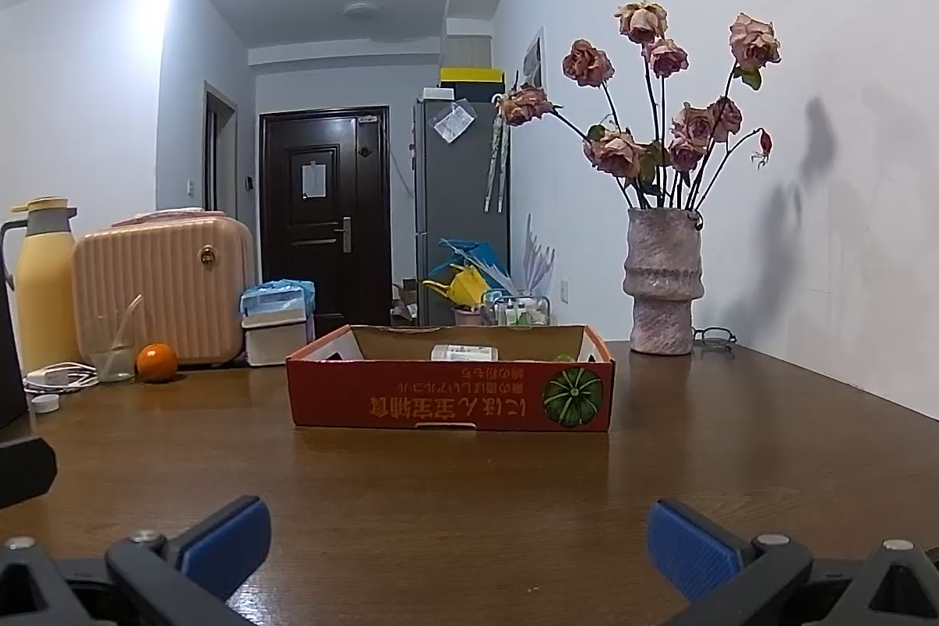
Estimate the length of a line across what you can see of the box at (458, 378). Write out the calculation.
Physical span ≈ 32.2 cm
Edge pixels: (287, 378), (613, 379)
Span in pixels = √((613 - 287)² + (379 - 378)²) = 326 px
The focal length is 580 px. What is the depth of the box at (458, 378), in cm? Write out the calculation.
Distance = focal length × physical span / span in pixels = 580 × 32.2 / 326 = 57.3 cm
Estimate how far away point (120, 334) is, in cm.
78.0
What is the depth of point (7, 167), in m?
2.492
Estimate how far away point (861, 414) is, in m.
0.572
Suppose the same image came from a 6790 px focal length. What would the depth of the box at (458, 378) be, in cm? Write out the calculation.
Distance = focal length × physical span / span in pixels = 6790 × 32.2 / 326 = 670.7 cm
